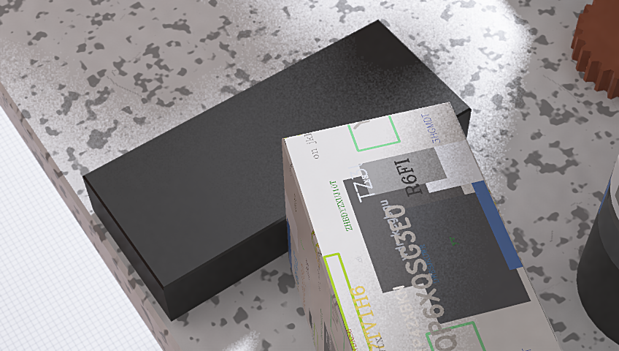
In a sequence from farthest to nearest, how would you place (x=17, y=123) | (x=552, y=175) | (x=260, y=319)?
(x=17, y=123) → (x=552, y=175) → (x=260, y=319)

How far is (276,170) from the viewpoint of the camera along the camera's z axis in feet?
1.317

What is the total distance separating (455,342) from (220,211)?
0.123 m

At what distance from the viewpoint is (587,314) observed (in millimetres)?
391

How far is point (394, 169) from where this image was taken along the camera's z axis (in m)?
0.336

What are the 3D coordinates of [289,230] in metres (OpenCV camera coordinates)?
(-0.007, 0.020, 0.382)

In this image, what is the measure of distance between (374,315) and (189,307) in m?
0.108

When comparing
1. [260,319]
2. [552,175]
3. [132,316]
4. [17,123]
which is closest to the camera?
[260,319]

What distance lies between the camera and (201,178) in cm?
40.0

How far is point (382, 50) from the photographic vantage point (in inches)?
17.21

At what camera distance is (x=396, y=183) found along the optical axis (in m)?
0.332

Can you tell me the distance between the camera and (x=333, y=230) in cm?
32.2

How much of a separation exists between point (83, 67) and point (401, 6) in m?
0.149

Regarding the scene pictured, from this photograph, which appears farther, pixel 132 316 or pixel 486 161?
pixel 132 316

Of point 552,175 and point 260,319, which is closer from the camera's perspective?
point 260,319

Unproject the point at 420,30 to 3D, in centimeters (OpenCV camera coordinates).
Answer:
(5.1, -6.7, 47.8)

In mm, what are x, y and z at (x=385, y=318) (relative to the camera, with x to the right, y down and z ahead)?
(22, 42, 304)

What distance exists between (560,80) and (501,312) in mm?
183

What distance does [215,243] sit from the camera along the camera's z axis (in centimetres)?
38.2

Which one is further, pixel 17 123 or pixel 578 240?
pixel 17 123

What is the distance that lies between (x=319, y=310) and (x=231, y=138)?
0.307ft

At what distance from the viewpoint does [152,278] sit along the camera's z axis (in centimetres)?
37.8

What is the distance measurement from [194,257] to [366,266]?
8.7cm
